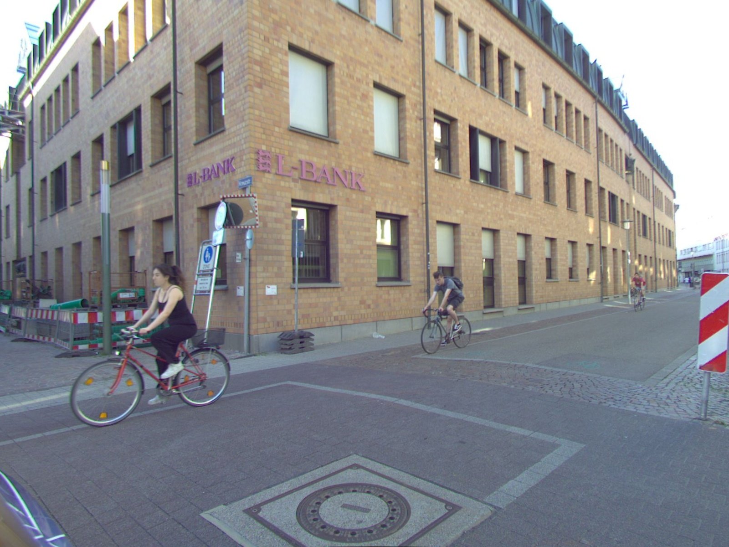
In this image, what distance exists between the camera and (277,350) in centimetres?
1059

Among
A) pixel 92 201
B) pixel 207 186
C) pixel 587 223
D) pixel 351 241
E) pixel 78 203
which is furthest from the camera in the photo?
pixel 587 223

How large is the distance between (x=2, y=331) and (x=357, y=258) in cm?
1323

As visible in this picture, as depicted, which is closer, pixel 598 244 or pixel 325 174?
pixel 325 174

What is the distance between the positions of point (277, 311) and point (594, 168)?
24663 millimetres

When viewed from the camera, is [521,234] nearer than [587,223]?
Yes

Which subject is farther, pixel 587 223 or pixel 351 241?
pixel 587 223

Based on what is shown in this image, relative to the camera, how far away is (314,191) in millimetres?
11570

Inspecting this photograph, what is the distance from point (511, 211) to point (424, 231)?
20.9 feet

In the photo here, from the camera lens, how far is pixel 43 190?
2496 cm

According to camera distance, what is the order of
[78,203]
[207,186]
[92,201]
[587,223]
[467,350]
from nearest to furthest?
[467,350]
[207,186]
[92,201]
[78,203]
[587,223]

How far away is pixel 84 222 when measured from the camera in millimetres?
19046

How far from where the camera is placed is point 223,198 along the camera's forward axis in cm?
1004

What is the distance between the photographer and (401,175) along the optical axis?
1405 cm

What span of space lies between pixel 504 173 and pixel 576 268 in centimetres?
913

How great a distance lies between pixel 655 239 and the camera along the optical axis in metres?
46.5

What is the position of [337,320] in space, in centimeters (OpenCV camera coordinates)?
(-68, 120, 1196)

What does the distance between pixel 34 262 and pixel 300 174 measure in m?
21.9

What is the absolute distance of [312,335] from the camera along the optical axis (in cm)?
1056

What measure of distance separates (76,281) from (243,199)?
14.8 m

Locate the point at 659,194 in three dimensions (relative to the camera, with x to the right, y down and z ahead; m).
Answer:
(33.21, -8.64, 49.96)

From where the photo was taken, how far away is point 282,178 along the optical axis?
10.9m

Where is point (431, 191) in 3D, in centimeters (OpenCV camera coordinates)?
(225, -268, 1513)
